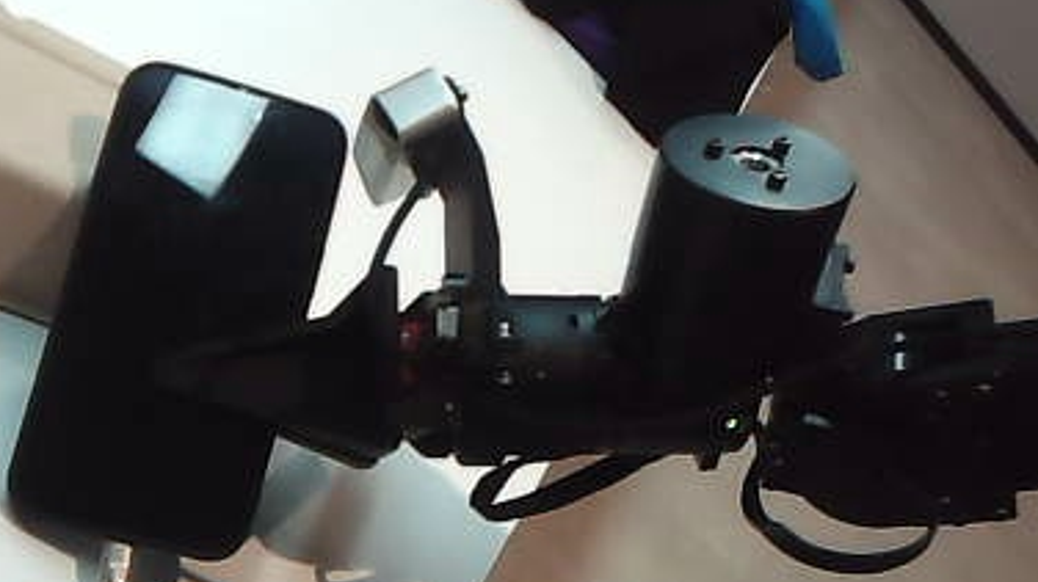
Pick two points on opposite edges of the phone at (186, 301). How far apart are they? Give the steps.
Physical span ≈ 17.7 cm
Edge pixels: (119, 538), (247, 87)
Span in pixels = √((247 − 119)² + (538 − 87)²) = 469 px
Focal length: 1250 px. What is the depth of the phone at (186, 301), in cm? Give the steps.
Distance from the camera = focal length × physical span / span in pixels = 1250 × 17.7 / 469 = 47.2 cm
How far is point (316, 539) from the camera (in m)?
0.501
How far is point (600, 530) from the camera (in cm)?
197.7
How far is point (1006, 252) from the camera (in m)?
3.285
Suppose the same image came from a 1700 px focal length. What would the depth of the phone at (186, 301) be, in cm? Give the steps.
Distance from the camera = focal length × physical span / span in pixels = 1700 × 17.7 / 469 = 64.2 cm
